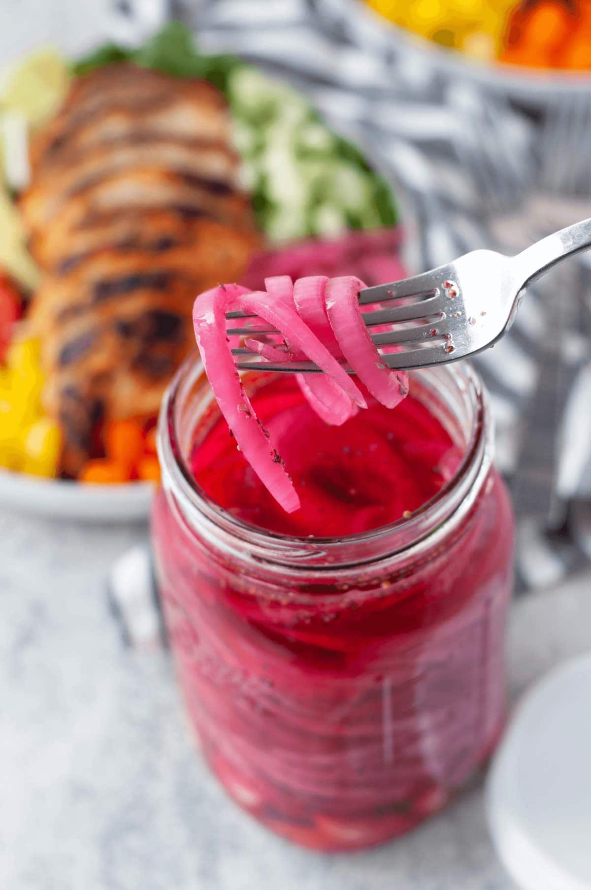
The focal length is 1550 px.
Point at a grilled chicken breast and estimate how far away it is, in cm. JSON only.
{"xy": [127, 242], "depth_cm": 59.6}
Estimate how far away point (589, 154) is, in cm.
66.2
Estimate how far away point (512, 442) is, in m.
0.528
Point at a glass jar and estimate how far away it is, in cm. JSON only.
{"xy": [341, 634], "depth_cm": 38.0}
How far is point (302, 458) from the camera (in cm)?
39.5
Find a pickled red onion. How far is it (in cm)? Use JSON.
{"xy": [234, 386], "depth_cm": 34.9}
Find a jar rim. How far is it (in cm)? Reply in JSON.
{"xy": [318, 544], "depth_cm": 35.9}
